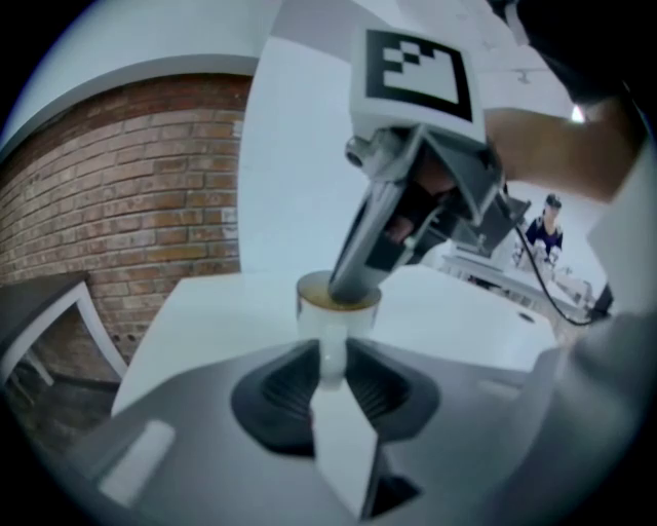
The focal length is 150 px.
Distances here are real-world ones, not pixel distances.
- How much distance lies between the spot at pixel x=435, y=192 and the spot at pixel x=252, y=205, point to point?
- Approx. 0.368 m
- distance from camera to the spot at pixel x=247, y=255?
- Approx. 0.361 m
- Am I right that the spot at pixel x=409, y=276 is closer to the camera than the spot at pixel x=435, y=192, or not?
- No
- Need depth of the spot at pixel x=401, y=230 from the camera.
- Approx. 0.082 m
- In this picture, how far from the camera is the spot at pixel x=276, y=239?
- Approx. 0.384 m
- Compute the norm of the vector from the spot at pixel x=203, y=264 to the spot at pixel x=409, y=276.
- Approx. 0.699 m
